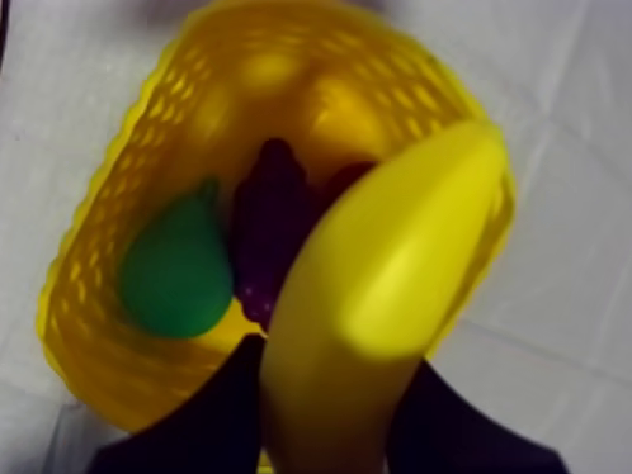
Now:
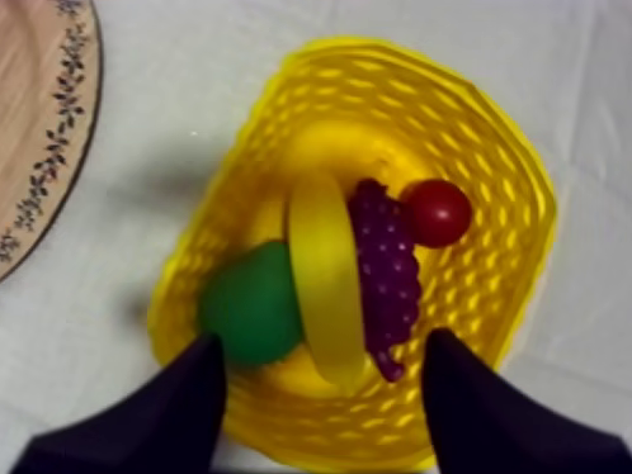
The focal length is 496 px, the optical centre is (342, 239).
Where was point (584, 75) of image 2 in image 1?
[584, 19]
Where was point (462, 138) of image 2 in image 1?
[416, 98]
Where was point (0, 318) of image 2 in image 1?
out of view
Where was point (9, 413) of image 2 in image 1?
out of view
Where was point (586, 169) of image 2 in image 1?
[567, 127]
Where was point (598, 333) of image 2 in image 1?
[548, 303]
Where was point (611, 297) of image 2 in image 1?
[569, 267]
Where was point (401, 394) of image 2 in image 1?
hidden
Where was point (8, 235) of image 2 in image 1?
out of view
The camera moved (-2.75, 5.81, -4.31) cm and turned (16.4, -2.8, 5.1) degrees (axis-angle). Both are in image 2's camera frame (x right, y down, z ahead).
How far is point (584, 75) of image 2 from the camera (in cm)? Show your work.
Match in image 1: (584, 19)
Lens distortion: too large to triangulate
Depth by eye ≈ 38.6 cm
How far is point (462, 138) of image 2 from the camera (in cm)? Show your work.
Match in image 1: (416, 98)
Lens distortion: small
Corrected for the turn = (416, 98) rotated by (-16.4, 2.8, -5.1) degrees = (431, 236)
Parallax in y = 236 − 138 = 98 px
Pixels from centre = 236 − 239 = -3 px
Depth = (focal length × move down − pixels from centre × move ahead) / parallax = (496 × 5.81 − (-3) × (-4.31)) / 98 = (2881.76 − 12.93) / 98 = 2868.83 / 98 = 29.3 cm
